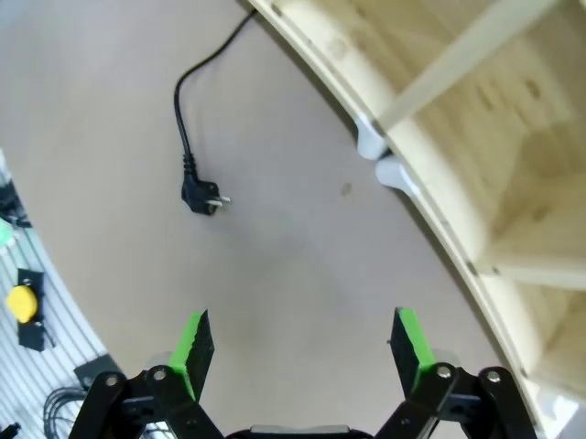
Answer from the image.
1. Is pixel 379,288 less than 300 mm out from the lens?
No.
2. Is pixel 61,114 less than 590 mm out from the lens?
Yes.
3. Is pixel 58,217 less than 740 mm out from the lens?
Yes.
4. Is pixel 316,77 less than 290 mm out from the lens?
No.
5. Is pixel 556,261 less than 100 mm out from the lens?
No.
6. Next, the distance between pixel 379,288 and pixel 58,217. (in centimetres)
It's about 41.3 cm.
